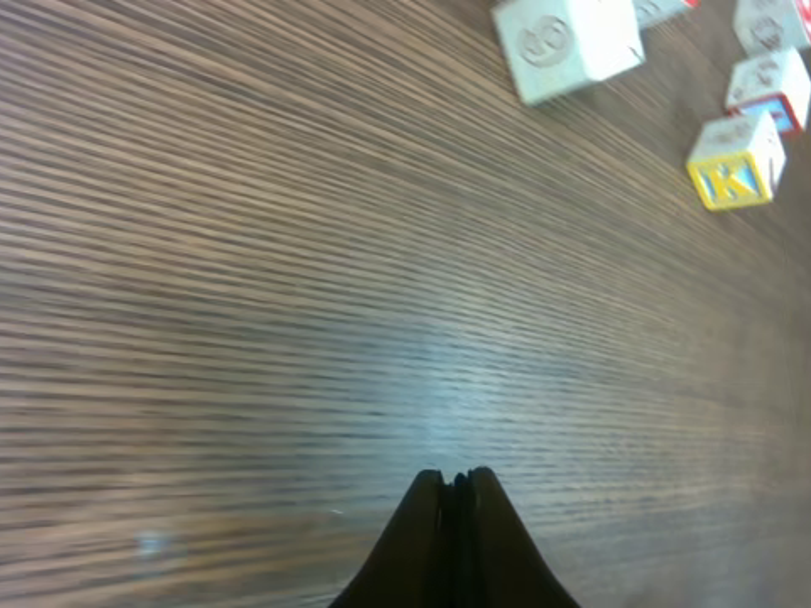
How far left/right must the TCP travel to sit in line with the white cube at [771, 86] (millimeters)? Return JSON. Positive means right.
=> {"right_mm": 149}
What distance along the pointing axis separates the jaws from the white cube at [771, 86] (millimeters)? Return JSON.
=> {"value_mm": 207}
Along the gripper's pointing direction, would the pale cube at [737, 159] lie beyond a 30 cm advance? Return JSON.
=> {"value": false}
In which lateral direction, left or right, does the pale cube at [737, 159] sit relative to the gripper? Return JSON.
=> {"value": "right"}
